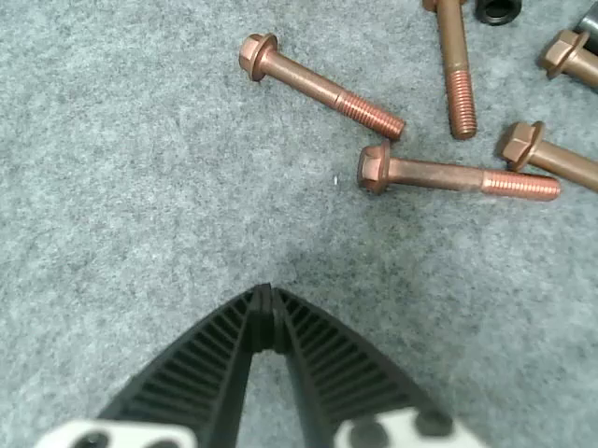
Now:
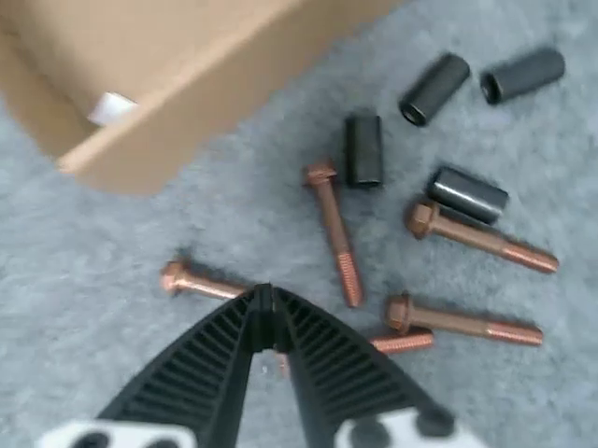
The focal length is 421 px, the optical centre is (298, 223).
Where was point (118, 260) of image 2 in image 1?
[195, 41]
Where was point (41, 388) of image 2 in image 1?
[61, 149]
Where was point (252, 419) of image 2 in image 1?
[303, 239]
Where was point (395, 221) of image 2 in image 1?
[525, 64]
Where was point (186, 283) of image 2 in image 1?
[270, 58]
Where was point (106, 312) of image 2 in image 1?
[164, 87]
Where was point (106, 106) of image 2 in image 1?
out of view
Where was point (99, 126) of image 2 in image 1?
out of view
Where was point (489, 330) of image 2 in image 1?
out of view
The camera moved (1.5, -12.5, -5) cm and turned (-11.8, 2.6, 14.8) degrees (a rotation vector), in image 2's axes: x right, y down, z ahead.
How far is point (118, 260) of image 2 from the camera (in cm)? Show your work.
Same point in image 1: (195, 41)
Lens distortion: small
Corrected for the turn = (195, 41) rotated by (11.8, -2.6, -14.8) degrees = (100, -35)
Parallax in y = -35 - 260 = -295 px
Pixels from centre = -35 - 223 = -258 px
Depth = (focal length * move down - pixels from centre * move ahead) / parallax = (421 * (-12.5) - (-258) * (-5)) / (-295) = (-5262.5 - 1290) / (-295) = -6552.5 / (-295) = 22.2 cm
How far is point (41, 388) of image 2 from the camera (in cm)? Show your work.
Same point in image 1: (61, 149)
Lens distortion: small
Corrected for the turn = (61, 149) rotated by (11.8, -2.6, -14.8) degrees = (0, 125)
Parallax in y = 125 - 388 = -263 px
Pixels from centre = 125 - 223 = -98 px
Depth = (focal length * move down - pixels from centre * move ahead) / parallax = (421 * (-12.5) - (-98) * (-5)) / (-263) = (-5262.5 - 490) / (-263) = -5752.5 / (-263) = 21.9 cm
